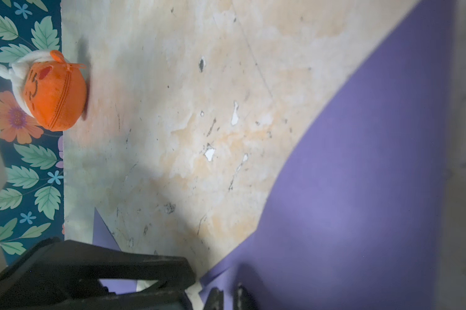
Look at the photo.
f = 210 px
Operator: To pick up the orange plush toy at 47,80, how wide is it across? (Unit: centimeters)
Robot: 8.8
